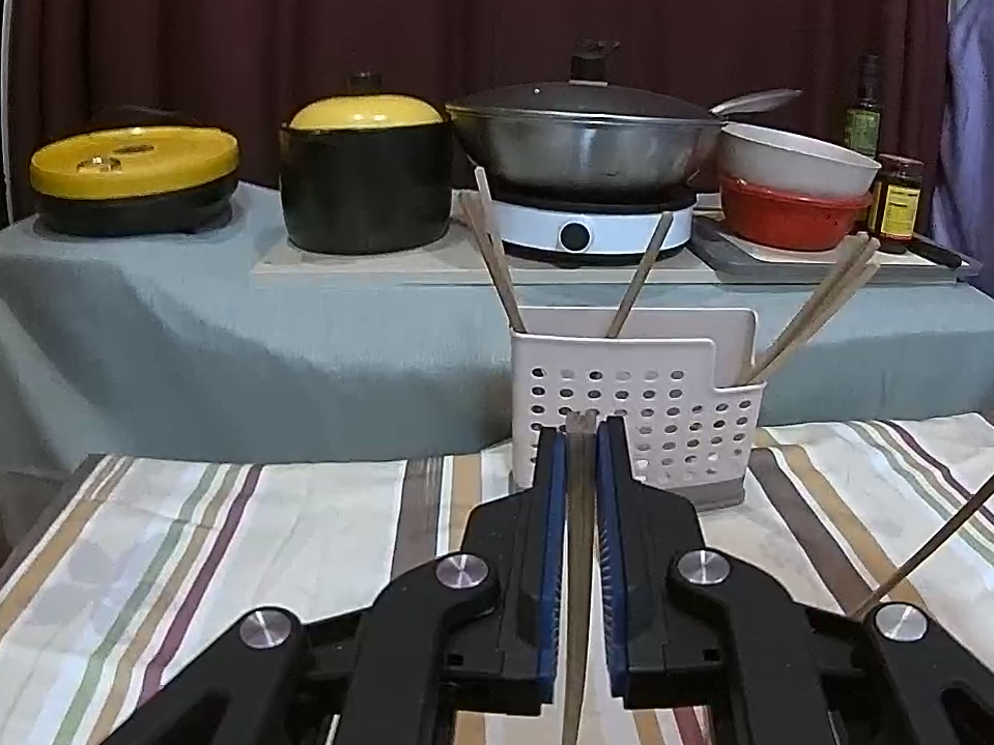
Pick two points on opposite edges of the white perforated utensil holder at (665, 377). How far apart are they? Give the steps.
True span: about 18.1 cm
Opposite edges: (512, 399), (760, 402)
Span in pixels = sqrt((760 - 512)^2 + (402 - 399)^2) = 248 px
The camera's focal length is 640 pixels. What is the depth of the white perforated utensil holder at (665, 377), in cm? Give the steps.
Depth = focal length * true span / span in pixels = 640 * 18.1 / 248 = 46.7 cm
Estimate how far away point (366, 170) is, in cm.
65.4
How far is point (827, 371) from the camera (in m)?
0.642
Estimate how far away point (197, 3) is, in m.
0.881
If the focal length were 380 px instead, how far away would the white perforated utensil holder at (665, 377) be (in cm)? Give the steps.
Depth = focal length * true span / span in pixels = 380 * 18.1 / 248 = 27.7 cm
